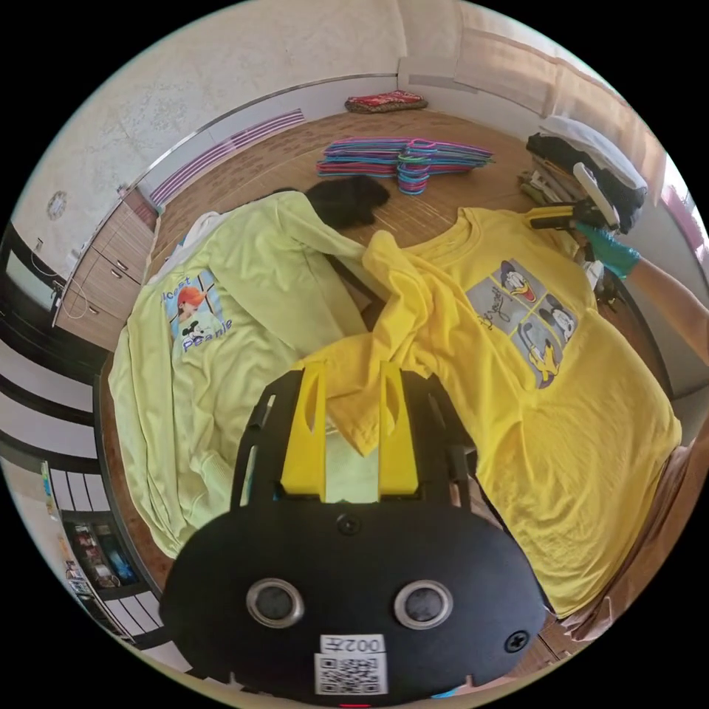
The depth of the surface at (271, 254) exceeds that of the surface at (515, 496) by 11.1 cm.
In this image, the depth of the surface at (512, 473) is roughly 21.2 cm.
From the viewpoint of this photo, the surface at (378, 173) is 46.2 cm away.
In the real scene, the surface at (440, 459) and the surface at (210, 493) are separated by 30.0 cm, point to point.
